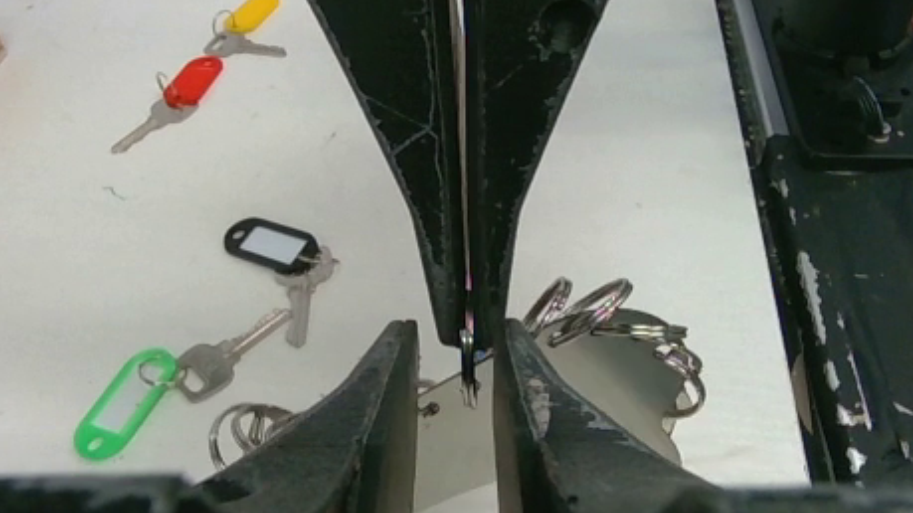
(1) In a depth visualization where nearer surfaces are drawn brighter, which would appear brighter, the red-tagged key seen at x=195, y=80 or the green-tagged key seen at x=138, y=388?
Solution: The green-tagged key.
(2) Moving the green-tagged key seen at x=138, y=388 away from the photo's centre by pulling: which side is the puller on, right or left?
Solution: Left.
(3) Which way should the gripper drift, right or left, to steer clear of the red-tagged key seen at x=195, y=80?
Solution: Right.
